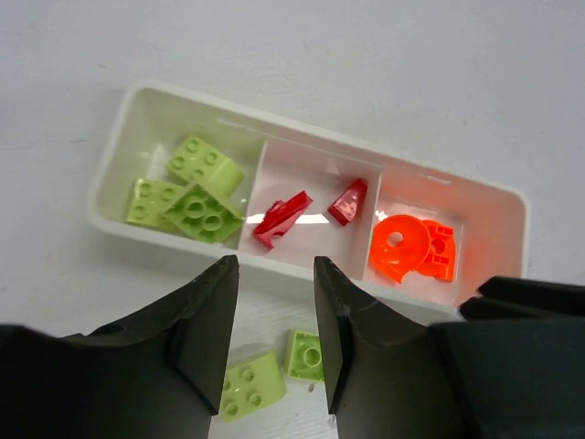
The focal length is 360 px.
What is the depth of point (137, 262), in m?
0.26
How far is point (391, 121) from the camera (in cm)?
32.0
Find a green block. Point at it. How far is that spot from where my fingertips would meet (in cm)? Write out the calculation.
Where the fingertips would meet: pixel (280, 263), depth ≈ 14.9 cm
Green block: pixel (254, 384), depth ≈ 23.8 cm
Forward = object depth - fingertip depth = 23.8 - 14.9 = 8.9 cm
Right of the fingertips ≈ -2.1 cm
Down from the fingertips ≈ 9.0 cm
Total distance = √(forward² + right² + down²) = √(8.9² + (-2.1)² + 9.0²) = 12.8 cm
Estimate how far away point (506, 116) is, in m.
0.34
